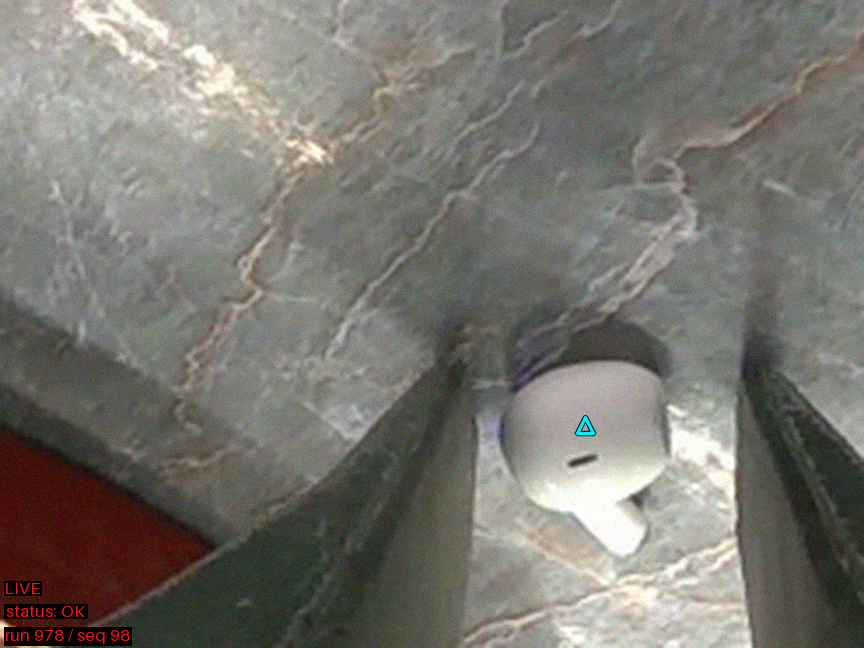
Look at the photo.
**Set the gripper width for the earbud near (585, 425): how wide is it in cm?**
around 1.8 centimeters

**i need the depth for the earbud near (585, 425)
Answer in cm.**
around 14.1 centimeters

